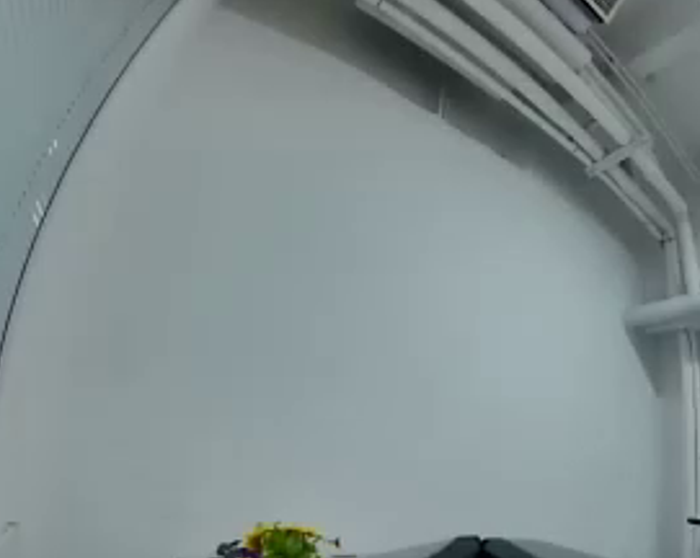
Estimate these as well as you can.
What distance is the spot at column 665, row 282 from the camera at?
2.291 m

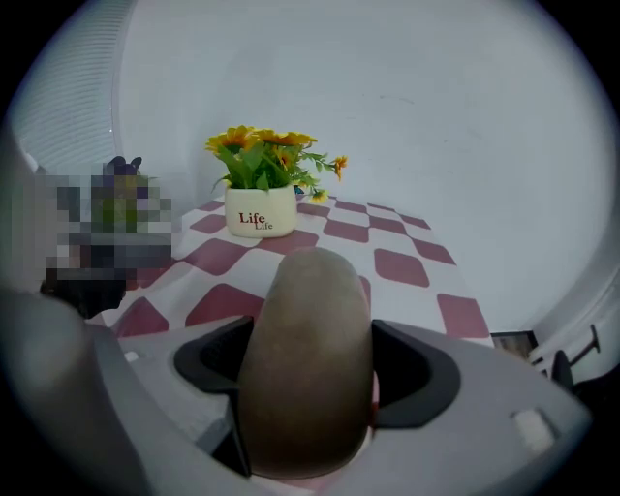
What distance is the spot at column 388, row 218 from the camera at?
0.329 m

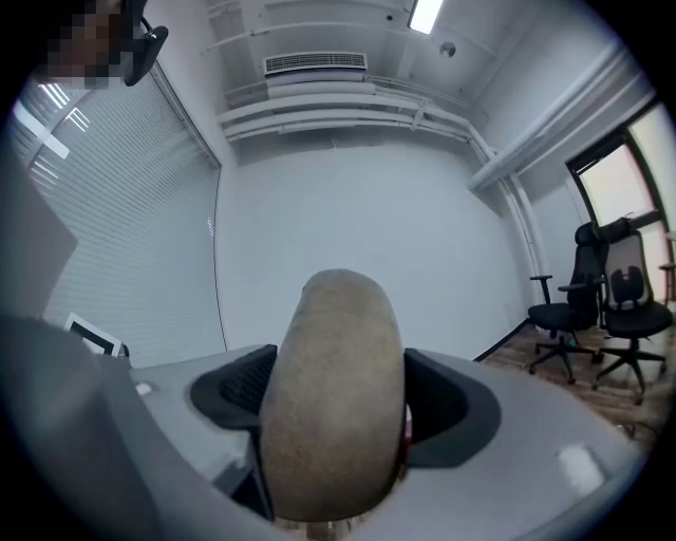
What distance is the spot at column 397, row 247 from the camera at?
1.355 m

